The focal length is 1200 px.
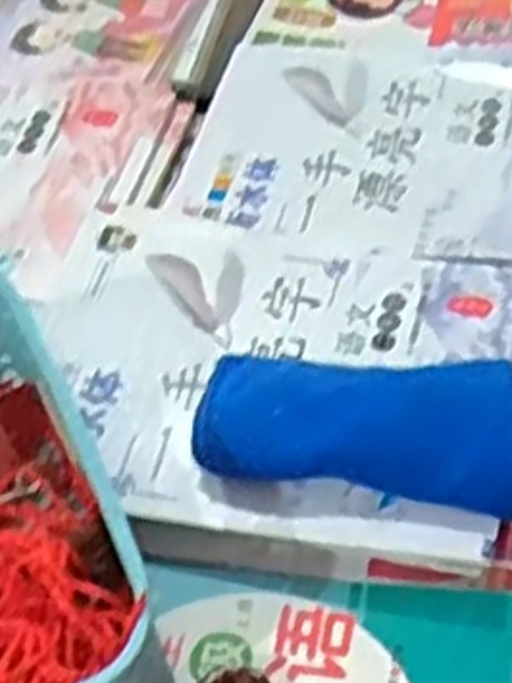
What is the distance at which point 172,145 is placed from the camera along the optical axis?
30.09 inches

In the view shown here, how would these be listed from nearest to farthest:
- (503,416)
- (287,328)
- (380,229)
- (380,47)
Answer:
1. (503,416)
2. (287,328)
3. (380,229)
4. (380,47)

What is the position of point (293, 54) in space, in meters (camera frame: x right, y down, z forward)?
(0.026, -0.187, 0.824)

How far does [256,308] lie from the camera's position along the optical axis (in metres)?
0.635

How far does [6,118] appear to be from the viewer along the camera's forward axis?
792mm

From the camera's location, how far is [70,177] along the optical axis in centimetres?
75.8

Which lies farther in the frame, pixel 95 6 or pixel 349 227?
pixel 95 6

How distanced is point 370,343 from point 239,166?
0.184 m

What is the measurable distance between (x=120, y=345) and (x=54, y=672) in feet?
0.720

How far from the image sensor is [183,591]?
562mm

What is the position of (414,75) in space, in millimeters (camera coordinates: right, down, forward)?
(100, -165, 772)

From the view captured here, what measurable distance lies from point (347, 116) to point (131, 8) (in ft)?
0.601

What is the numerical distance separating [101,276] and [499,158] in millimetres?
248

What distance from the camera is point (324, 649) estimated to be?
1.763ft

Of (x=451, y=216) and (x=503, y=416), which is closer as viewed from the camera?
(x=503, y=416)

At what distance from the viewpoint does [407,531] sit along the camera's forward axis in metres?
0.536

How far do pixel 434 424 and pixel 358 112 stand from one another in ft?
0.965

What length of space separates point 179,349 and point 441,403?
14.9 centimetres

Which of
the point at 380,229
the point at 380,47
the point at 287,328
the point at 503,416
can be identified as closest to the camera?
the point at 503,416

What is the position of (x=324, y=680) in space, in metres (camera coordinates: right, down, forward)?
(0.030, 0.152, 0.528)

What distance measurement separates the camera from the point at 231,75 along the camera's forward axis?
815mm

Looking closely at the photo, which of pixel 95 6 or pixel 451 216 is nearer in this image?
pixel 451 216

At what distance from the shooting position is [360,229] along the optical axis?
70.4 centimetres
